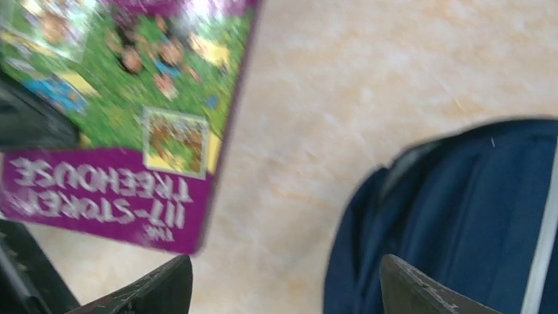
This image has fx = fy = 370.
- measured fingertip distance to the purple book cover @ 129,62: 146mm
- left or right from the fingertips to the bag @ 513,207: Right
